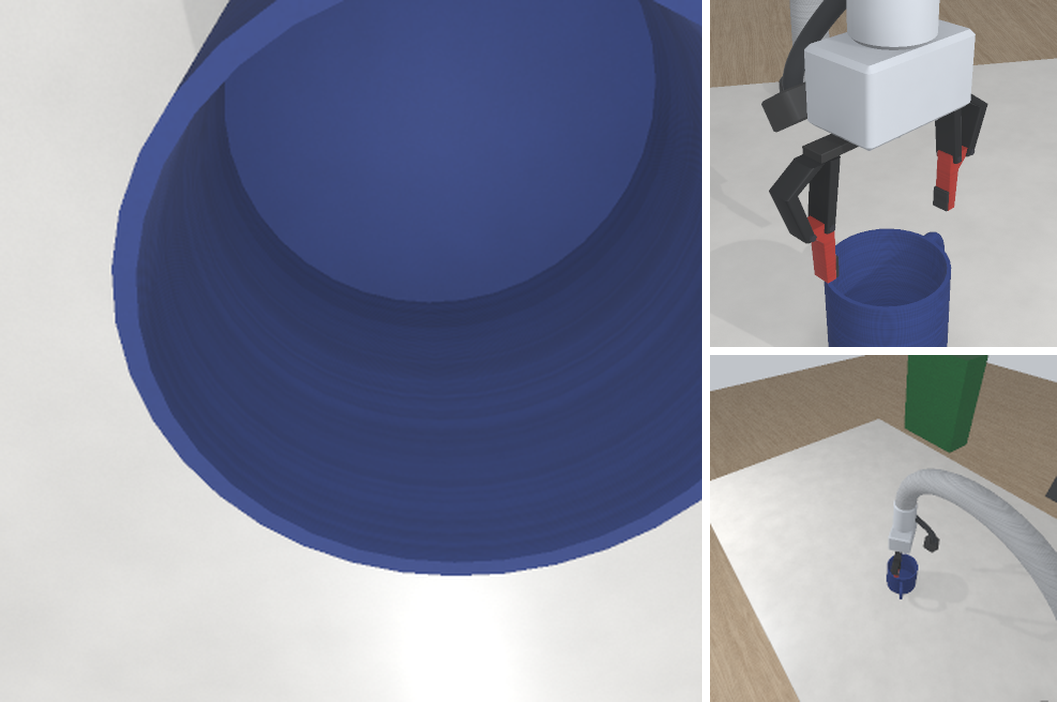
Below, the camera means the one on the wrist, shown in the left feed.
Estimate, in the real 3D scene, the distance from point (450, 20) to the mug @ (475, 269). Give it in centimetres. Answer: My estimate is 5.4 centimetres.
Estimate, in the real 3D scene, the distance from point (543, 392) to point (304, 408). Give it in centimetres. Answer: My estimate is 4.5 centimetres.
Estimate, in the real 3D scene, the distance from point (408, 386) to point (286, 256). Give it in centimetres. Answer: My estimate is 4.1 centimetres.
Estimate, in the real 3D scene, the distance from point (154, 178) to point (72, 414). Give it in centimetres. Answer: My estimate is 13.9 centimetres.
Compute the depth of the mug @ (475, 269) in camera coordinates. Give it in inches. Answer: The camera is 7.9 inches from the mug @ (475, 269).
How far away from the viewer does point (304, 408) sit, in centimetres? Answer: That's 16.0 centimetres.
